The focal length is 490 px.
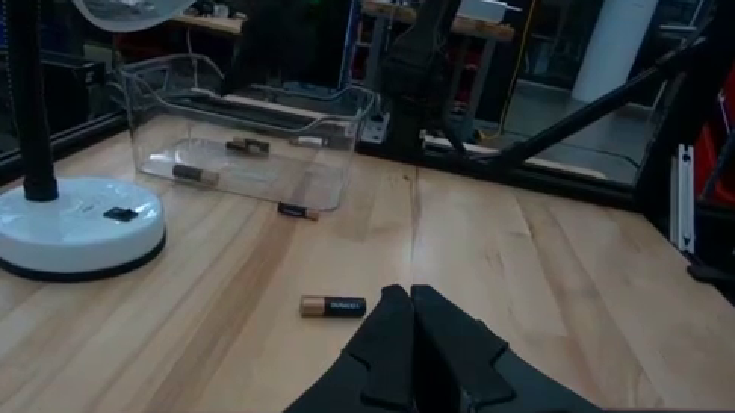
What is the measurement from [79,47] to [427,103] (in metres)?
3.166

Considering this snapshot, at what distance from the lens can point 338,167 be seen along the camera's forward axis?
52.7cm

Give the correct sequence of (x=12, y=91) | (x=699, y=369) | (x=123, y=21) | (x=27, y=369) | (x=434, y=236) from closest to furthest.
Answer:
(x=27, y=369)
(x=123, y=21)
(x=12, y=91)
(x=699, y=369)
(x=434, y=236)

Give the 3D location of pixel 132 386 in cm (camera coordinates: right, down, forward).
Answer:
(-13.4, 10.3, 27.1)

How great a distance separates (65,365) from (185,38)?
3.053m

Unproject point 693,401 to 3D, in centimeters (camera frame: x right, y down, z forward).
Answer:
(23.8, 14.2, 35.3)

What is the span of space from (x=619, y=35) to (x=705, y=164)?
3231 mm

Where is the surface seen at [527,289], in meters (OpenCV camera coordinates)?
(0.149, 0.078, 0.459)

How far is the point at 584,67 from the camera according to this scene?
4.415 m

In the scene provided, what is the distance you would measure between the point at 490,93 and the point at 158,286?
356.7 cm

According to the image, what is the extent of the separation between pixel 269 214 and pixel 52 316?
22.9 cm

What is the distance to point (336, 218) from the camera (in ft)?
1.706

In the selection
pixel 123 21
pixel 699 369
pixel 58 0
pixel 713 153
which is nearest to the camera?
pixel 123 21

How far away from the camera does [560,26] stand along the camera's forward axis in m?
4.435

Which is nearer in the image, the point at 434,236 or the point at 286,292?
the point at 286,292

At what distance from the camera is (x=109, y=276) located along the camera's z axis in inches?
14.01

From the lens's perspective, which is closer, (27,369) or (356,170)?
(27,369)

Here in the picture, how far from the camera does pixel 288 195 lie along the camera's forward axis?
531 millimetres

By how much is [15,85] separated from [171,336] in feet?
0.712

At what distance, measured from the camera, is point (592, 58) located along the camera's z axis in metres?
4.361

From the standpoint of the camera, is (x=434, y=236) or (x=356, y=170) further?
(x=356, y=170)

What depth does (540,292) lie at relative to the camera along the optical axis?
45.7 centimetres

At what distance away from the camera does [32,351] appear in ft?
0.920
